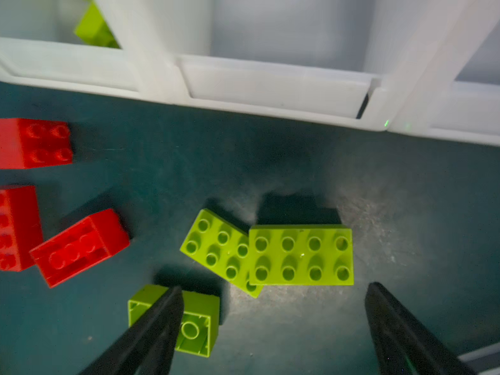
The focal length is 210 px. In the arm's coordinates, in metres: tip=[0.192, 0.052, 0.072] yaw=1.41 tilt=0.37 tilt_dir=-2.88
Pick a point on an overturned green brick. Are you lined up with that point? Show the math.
Overturned green brick: at (197, 322)
Spot straight below the gripper: (272, 257)
Error right in the image ~ -0.056 m
Error up in the image ~ -0.056 m
Image right, in the arm's axes = (cos(yaw), sin(yaw)) = (cos(1.41), sin(1.41)) = (0.160, 0.987)
Image up, in the arm's axes = (-sin(yaw), cos(yaw)) = (-0.987, 0.160)
Move = error right * image right + error up * image up = -0.056 * (0.160, 0.987) + (-0.056) * (-0.987, 0.160) = (0.046, -0.064) m
Goal = tip + move = (0.192, 0.052) + (0.046, -0.064) = (0.238, -0.012) m
Length of the move = sqrt(0.046**2 + (-0.064)**2) = 0.079 m
Lined up (within 0.02 m)? 0.079 >= 0.02, so no
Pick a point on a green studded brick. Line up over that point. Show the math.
Green studded brick: at (301, 255)
Spot straight below the gripper: (272, 257)
Error right in the image ~ 0.017 m
Error up in the image ~ 0.002 m
Image right, in the arm's axes = (cos(yaw), sin(yaw)) = (cos(1.41), sin(1.41)) = (0.160, 0.987)
Image up, in the arm's axes = (-sin(yaw), cos(yaw)) = (-0.987, 0.160)
Move = error right * image right + error up * image up = 0.017 * (0.160, 0.987) + 0.002 * (-0.987, 0.160) = (0.001, 0.017) m
Goal = tip + move = (0.192, 0.052) + (0.001, 0.017) = (0.193, 0.069) m
Length of the move = sqrt(0.001**2 + 0.017**2) = 0.017 m
Lined up before moving (within 0.02 m)? 0.017 < 0.02, so yes
